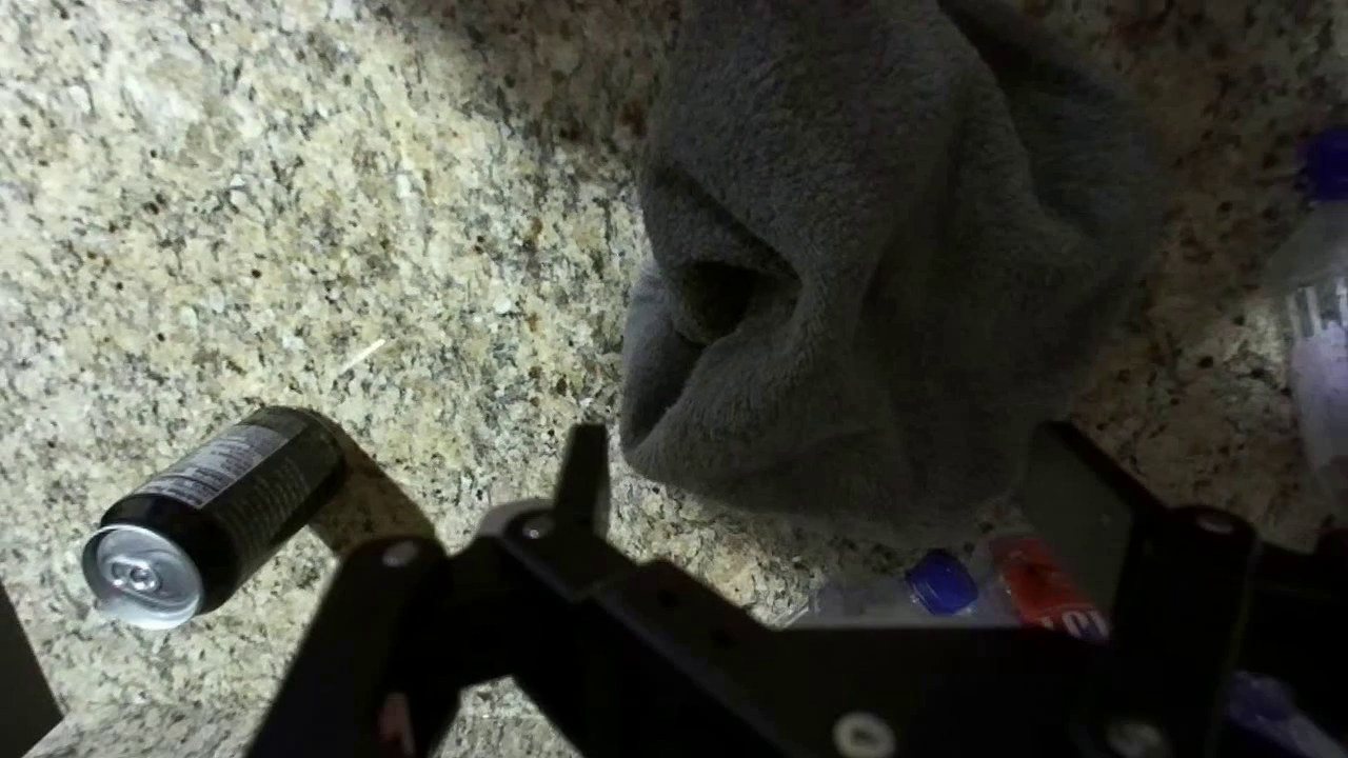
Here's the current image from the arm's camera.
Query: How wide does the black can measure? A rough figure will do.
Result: Approximately 6 cm
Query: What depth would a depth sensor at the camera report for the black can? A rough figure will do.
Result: Approximately 34 cm
